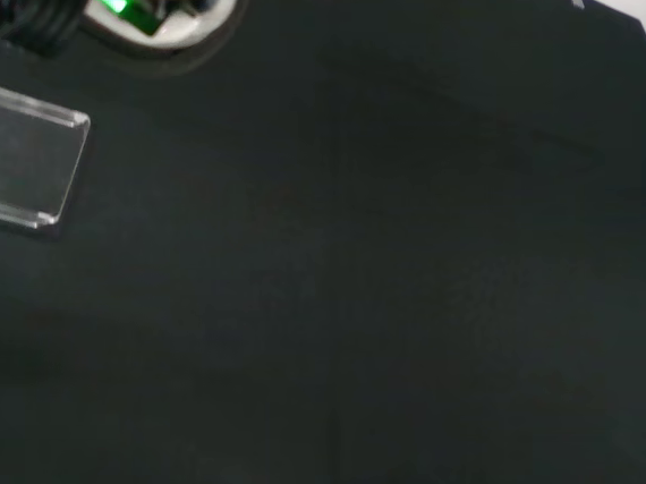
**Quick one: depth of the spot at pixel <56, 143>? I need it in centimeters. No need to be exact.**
48

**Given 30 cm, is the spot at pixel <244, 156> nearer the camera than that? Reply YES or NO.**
NO

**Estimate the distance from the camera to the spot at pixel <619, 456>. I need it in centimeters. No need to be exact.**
52

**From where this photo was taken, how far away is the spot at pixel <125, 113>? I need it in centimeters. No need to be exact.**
52

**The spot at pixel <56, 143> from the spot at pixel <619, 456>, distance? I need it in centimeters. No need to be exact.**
47

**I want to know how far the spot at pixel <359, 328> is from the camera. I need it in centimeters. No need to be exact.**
49

